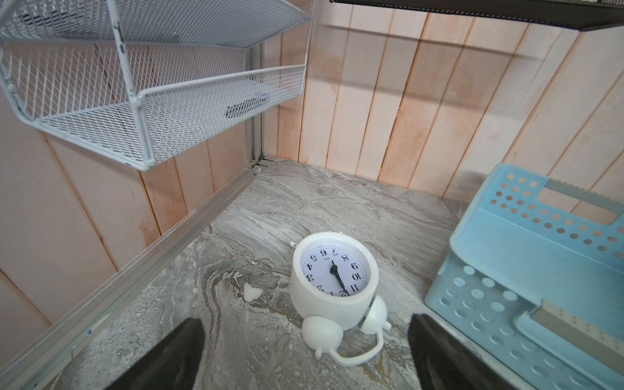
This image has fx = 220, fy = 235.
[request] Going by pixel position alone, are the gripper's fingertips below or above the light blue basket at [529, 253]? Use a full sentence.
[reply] The gripper's fingertips appear below the light blue basket at [529, 253] in the image.
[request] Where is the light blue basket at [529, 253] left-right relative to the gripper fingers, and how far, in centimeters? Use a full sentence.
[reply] To line the gripper up with the light blue basket at [529, 253], it needs to move 33.4 centimeters right.
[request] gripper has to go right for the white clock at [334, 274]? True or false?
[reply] True
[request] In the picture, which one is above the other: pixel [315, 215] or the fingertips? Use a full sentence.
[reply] In the picture, pixel [315, 215] is above the fingertips.
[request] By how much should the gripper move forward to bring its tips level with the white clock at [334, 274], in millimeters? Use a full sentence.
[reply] The forward distance from the fingertips along the gripper's axis to the white clock at [334, 274] is 105 millimeters.
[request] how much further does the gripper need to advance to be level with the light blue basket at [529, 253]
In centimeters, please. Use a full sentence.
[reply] The remaining forward travel before the fingers are even with the light blue basket at [529, 253] is 19.4 centimeters.
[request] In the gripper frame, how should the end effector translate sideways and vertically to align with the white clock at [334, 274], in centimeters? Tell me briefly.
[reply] Shift 2.9 centimeters right and 7.7 centimeters down.
